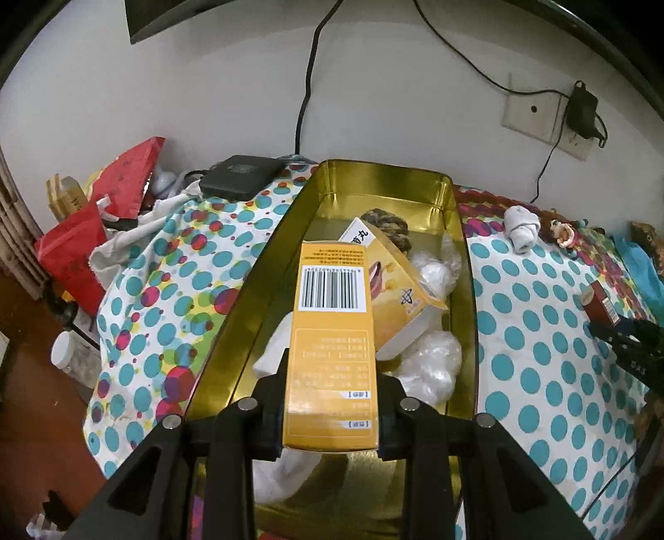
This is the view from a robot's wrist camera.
what is distance of the surface at (418, 330) to the camera -> Depth: 0.139 meters.
does the surface at (280, 492) sit closer to the lens than the surface at (131, 193) does
True or false? -> true
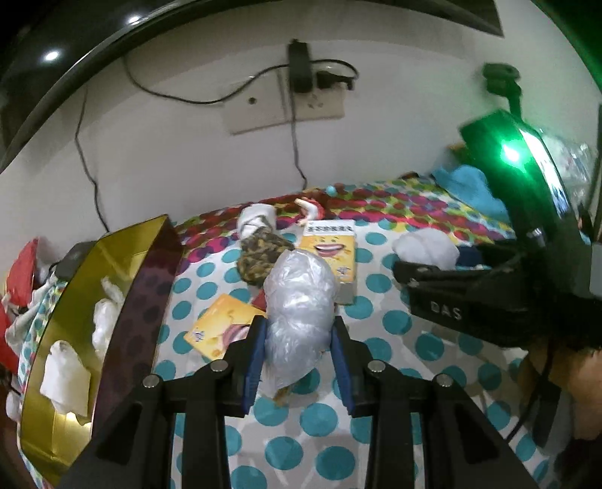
what is distance of the surface at (417, 329) to the camera -> Depth: 0.160 meters.
does the surface at (218, 69) sit closer to the lens than the surface at (422, 333) does
True or false? -> false
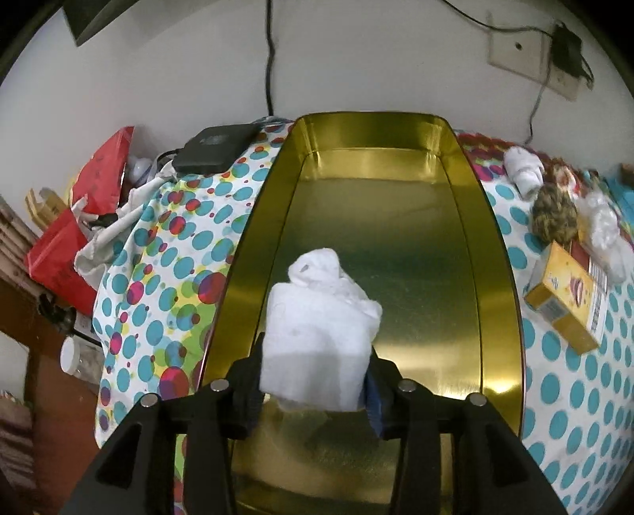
what is distance of the surface at (168, 347) to the camera -> Depth: 0.173 meters.
does the surface at (236, 131) sit closer to the lens than the surface at (260, 451) does
True or false? -> false
